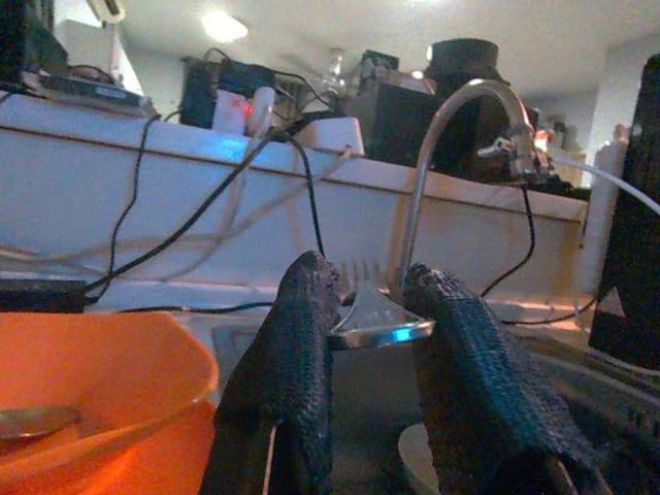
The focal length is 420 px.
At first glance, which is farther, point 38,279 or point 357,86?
point 357,86

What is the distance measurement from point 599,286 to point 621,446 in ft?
0.755

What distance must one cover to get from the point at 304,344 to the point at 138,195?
1.614ft

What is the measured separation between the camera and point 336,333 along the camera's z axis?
0.236 feet

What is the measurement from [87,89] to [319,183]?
0.289 m

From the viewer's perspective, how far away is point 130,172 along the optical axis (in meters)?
0.490

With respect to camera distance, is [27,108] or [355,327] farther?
[27,108]

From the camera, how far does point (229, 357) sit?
1.374 ft

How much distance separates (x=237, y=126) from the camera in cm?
57.4

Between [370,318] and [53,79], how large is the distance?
48.4 centimetres

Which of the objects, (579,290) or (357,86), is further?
(357,86)

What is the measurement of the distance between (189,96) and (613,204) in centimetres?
64.0

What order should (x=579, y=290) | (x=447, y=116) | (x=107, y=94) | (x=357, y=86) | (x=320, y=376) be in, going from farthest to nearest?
(x=357, y=86) > (x=579, y=290) > (x=447, y=116) > (x=107, y=94) > (x=320, y=376)

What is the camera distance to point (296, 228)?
0.575 m

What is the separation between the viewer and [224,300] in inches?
21.61

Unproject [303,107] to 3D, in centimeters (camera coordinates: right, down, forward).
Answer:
(-3.8, -20.0, 58.1)

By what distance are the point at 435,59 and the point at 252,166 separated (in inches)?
18.43

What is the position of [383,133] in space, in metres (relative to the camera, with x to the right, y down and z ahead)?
(0.089, -0.196, 0.697)

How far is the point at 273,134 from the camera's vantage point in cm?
53.6

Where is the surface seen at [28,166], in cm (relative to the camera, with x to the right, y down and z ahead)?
(-33.7, -9.3, 45.9)

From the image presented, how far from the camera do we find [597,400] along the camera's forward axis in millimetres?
529

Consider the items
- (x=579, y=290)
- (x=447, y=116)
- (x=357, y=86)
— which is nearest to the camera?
(x=447, y=116)

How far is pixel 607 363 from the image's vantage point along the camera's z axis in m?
0.580
